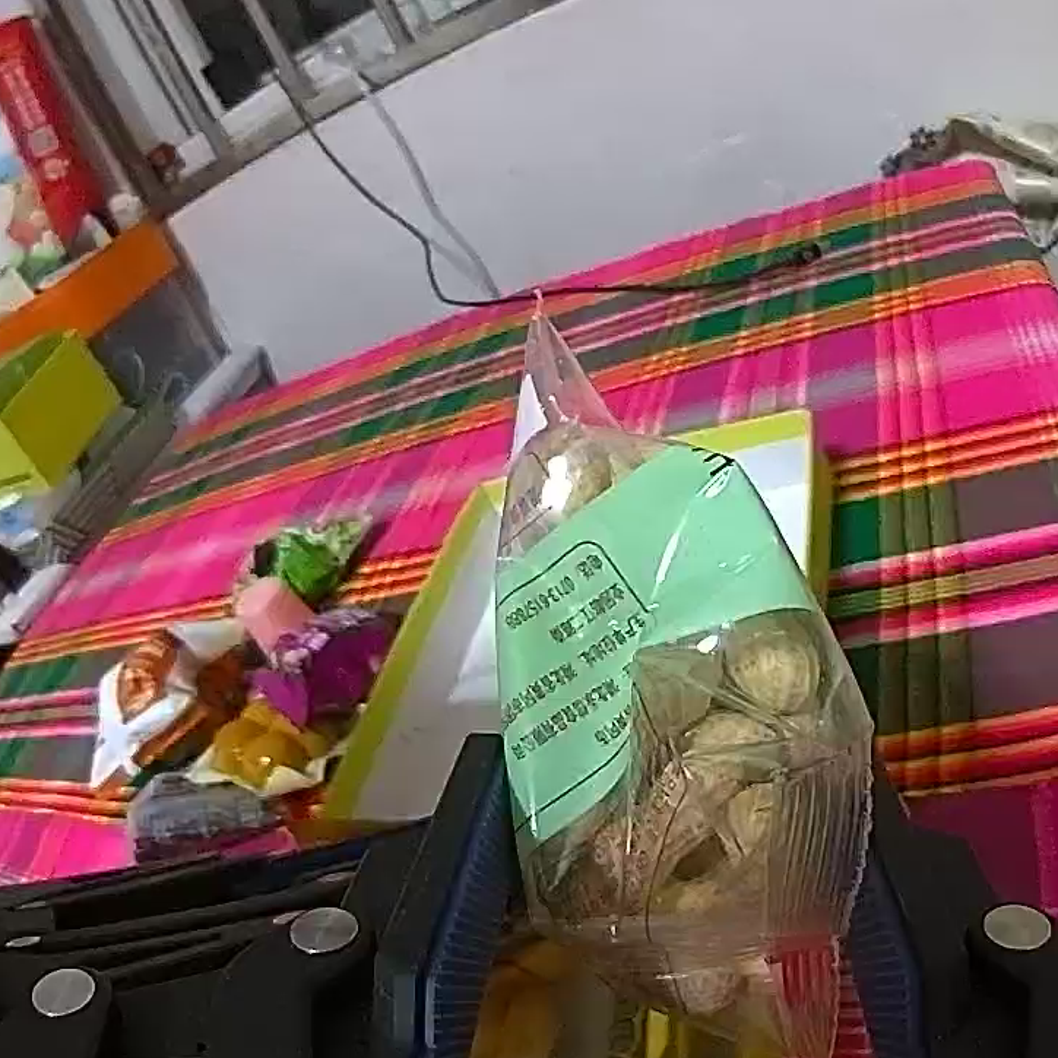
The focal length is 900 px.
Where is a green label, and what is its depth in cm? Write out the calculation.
Position in the image: (677, 553)
Endpoints: (502, 722), (763, 505)
Apparent size = √((763 - 502)² + (722 - 505)²) = 339 px
Physical size ≈ 4.5 cm
Depth = focal length × physical size / apparent size = 900 × 4.5 / 339 = 11.9 cm
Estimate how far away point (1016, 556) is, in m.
0.281
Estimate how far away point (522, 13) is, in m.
0.743
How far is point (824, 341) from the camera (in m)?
0.445
